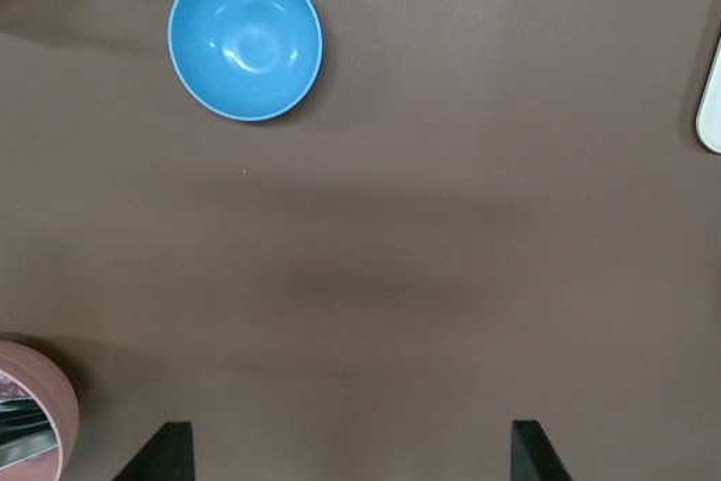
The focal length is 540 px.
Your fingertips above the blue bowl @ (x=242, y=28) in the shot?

No.

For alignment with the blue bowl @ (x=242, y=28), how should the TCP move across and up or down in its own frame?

Shift 4.9 inches to the left and 8.6 inches up.

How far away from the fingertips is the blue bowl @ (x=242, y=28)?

17.0 inches from the fingertips.

